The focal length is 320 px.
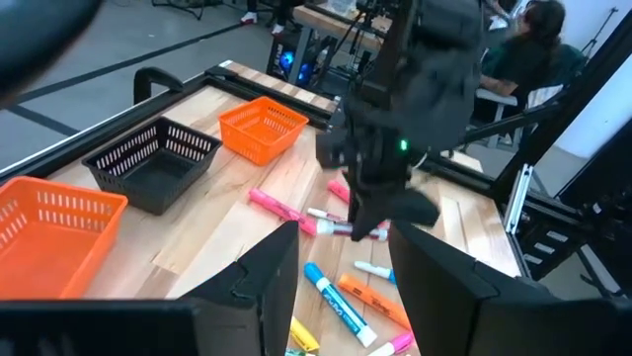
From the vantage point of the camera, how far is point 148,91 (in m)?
0.649

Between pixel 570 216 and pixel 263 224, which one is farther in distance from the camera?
pixel 570 216

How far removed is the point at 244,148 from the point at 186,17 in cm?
394.0

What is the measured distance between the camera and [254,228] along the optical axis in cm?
45.4

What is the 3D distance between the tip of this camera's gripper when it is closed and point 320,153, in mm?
236

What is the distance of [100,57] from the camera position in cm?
244.8

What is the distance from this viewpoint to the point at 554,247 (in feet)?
2.467

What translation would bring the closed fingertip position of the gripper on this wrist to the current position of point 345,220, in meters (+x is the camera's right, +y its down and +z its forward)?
(0.034, 0.044, 0.416)

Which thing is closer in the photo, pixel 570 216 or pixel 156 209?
pixel 156 209

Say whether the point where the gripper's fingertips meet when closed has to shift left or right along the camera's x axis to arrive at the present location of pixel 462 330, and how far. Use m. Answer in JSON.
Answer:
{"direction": "right", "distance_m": 0.019}

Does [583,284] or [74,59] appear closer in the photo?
[583,284]

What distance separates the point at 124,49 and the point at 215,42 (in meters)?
0.968

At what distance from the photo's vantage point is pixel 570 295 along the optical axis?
190.6cm

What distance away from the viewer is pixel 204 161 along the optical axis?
46.8 centimetres

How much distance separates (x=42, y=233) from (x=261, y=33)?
14.003 ft

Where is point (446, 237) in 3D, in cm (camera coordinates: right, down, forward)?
(23.1, 10.1, 57.3)

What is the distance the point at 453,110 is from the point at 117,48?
316.5cm

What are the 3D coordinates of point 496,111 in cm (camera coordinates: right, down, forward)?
(114.3, -44.9, 203.8)

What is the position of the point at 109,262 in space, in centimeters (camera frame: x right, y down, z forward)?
(-23.2, 9.0, 35.2)

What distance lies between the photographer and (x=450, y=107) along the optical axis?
0.252 meters

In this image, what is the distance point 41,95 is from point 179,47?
53.87 inches

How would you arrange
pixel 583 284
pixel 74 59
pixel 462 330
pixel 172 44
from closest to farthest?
pixel 462 330 → pixel 583 284 → pixel 74 59 → pixel 172 44

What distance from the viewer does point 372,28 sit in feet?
6.031

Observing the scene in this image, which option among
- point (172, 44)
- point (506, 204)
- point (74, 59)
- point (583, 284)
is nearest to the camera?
point (506, 204)

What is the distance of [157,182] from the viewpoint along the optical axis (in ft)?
1.530

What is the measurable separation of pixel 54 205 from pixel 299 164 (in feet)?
1.221

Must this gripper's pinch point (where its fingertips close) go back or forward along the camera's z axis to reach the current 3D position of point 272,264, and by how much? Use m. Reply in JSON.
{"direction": "back", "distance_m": 0.037}
